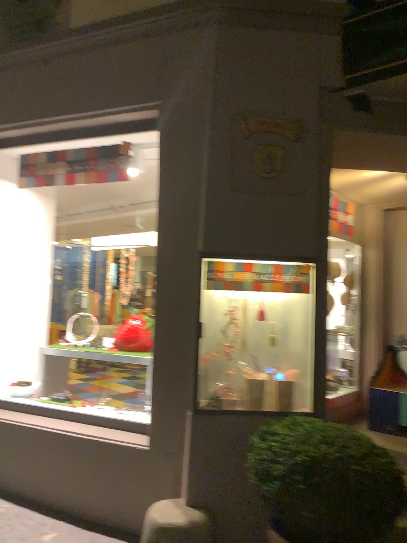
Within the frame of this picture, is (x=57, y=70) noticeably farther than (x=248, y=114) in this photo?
Yes

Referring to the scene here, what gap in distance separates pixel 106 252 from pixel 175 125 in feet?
5.06

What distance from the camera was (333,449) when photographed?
2162 mm

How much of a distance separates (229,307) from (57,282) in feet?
7.57

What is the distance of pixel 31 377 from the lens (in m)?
4.18

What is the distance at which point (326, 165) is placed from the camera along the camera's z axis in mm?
2979

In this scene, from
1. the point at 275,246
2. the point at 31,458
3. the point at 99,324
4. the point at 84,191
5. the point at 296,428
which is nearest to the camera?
the point at 296,428

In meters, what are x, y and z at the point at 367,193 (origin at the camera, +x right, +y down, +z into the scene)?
(1.67, -0.74, 4.59)

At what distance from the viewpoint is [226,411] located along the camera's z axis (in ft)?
8.90

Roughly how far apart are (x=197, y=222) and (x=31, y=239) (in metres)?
2.01

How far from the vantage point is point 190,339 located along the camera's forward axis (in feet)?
9.45

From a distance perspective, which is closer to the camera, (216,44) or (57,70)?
(216,44)

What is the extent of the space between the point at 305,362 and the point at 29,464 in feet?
7.18

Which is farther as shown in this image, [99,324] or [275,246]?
[99,324]

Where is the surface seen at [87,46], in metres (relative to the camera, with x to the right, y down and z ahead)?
(-0.87, -1.65, 3.41)

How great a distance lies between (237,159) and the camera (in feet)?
9.37

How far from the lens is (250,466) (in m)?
2.33

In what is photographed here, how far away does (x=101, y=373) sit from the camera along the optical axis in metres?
4.02

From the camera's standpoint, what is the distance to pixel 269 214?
2.83 m

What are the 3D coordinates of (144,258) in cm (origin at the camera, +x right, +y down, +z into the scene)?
(-51, -6, 396)

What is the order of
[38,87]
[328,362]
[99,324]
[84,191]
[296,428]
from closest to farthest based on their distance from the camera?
[296,428] < [328,362] < [38,87] < [84,191] < [99,324]

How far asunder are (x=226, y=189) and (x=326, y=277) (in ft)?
2.92

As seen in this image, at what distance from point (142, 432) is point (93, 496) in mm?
576
